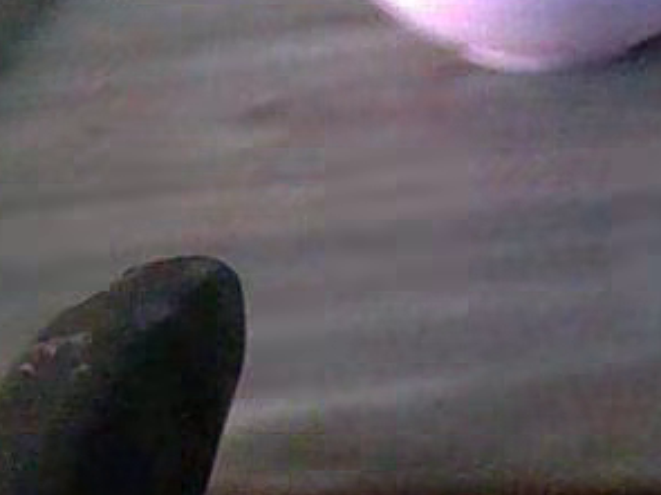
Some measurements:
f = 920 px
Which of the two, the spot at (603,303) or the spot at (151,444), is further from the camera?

The spot at (603,303)

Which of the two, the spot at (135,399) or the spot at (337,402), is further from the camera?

The spot at (337,402)

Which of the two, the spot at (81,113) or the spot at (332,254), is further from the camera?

The spot at (81,113)

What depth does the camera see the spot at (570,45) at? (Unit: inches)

About 10.0 inches

